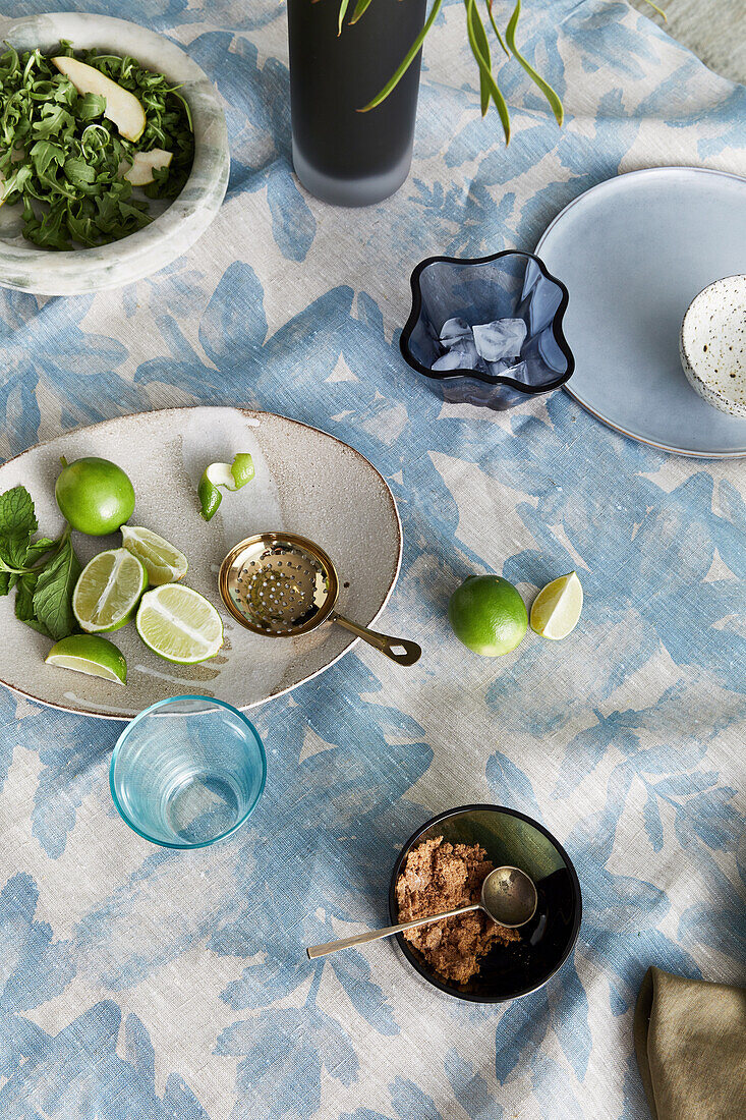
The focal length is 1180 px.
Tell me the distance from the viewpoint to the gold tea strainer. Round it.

The gold tea strainer sits about 76 cm away.

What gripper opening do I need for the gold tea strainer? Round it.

Looks like 7 cm.

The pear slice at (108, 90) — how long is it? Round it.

I'd guess 8 cm.

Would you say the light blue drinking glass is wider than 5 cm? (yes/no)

Yes.

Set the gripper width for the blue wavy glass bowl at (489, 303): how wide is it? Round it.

I'd estimate 12 cm.

